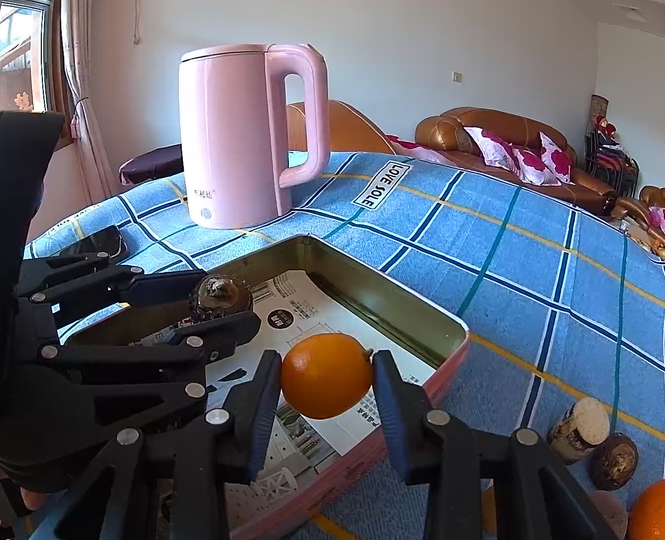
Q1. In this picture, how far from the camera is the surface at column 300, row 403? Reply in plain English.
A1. Somewhere near 10.6 cm.

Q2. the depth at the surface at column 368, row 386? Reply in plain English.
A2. 11.2 cm or so.

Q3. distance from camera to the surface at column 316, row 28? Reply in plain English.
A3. It's 168.0 cm away.

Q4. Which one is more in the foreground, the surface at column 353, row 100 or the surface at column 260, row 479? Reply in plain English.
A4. The surface at column 260, row 479 is nearer.

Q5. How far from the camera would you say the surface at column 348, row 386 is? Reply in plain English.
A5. The camera is 10.6 cm from the surface at column 348, row 386.

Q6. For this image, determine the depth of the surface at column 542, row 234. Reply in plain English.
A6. Roughly 27.2 cm from the viewpoint.

